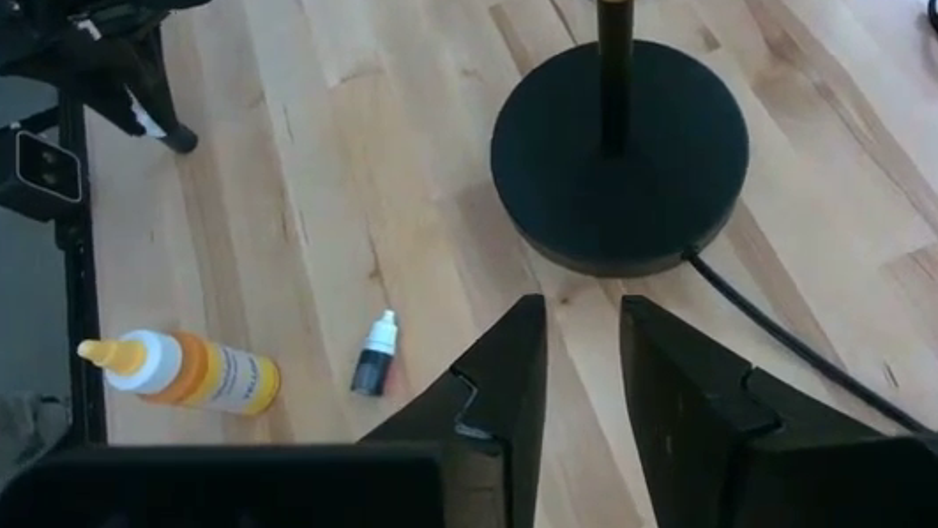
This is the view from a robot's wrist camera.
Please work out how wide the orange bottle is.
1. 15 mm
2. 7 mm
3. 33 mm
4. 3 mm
3
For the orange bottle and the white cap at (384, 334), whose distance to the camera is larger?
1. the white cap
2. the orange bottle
1
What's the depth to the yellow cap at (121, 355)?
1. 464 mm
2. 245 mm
2
